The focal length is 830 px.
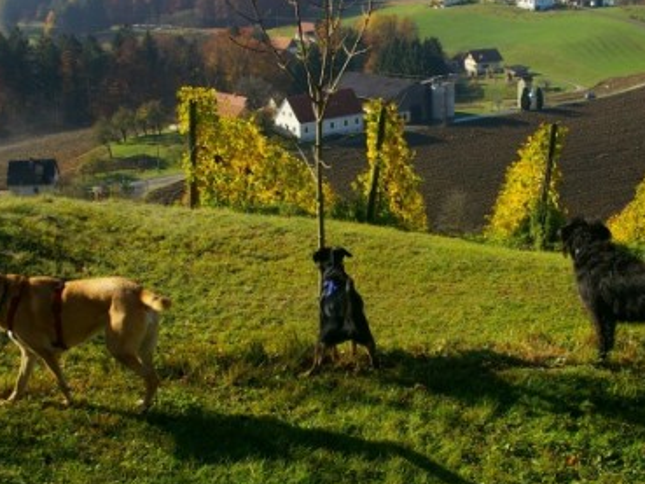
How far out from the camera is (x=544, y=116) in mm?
75504

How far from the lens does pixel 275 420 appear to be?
9.62 m

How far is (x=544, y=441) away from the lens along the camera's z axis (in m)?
9.13

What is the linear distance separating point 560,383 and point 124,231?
12.9 meters

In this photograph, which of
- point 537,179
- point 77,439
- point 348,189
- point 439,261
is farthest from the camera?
point 348,189

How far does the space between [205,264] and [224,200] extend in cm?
1177

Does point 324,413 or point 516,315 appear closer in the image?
point 324,413

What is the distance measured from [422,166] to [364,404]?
5235 centimetres

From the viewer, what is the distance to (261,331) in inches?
591

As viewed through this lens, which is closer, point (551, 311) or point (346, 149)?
point (551, 311)

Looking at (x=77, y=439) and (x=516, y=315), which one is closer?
(x=77, y=439)

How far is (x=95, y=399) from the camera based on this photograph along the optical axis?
10145mm

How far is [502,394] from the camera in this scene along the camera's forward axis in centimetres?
1007

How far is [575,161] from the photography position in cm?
6117

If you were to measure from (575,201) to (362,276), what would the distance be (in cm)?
3595

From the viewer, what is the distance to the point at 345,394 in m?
10.2

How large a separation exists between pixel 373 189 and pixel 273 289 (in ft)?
45.4

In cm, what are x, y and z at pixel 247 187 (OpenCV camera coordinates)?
(-281, -205, 3139)

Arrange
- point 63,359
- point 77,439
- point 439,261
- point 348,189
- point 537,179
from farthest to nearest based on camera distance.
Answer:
point 348,189 > point 537,179 > point 439,261 > point 63,359 > point 77,439

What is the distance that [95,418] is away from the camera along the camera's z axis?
31.4ft

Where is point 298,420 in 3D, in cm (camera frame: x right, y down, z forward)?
(-27, 204, 966)

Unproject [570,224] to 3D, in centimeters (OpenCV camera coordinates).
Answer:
(350, -24, 1143)

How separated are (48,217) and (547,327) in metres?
11.8
